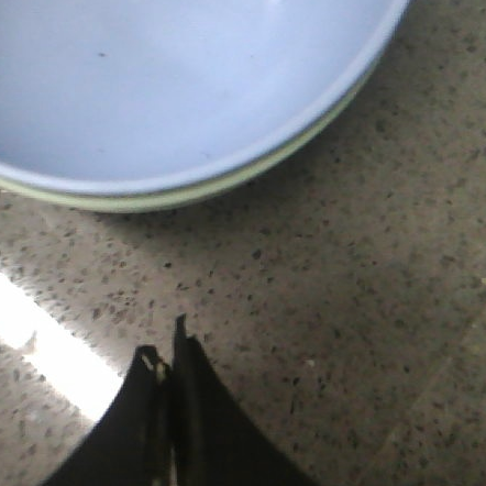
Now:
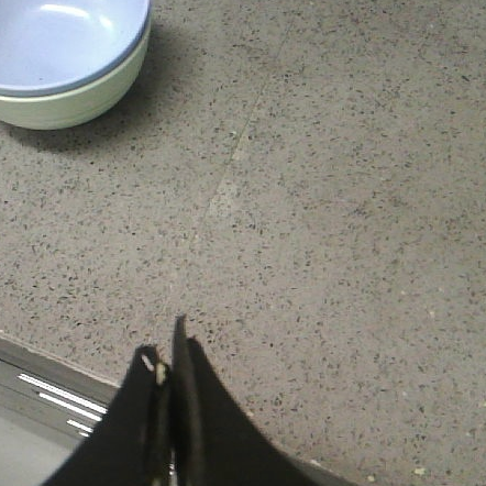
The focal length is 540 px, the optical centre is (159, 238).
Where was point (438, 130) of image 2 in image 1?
out of view
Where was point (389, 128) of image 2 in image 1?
out of view
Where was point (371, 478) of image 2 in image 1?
out of view
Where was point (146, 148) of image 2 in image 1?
[285, 268]
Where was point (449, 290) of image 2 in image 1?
out of view
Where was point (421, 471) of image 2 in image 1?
out of view
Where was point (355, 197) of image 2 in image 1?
out of view
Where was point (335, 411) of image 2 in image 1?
out of view
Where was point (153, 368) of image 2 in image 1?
on the gripper
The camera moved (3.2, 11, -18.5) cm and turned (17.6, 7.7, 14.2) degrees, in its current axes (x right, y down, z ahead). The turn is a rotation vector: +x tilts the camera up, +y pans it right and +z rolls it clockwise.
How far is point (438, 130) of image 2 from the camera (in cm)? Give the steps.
Match in image 1: out of view, so can't triangulate
Estimated depth ~ 34.3 cm
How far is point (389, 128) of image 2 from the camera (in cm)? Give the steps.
Match in image 1: out of view, so can't triangulate
Estimated depth ~ 34.5 cm
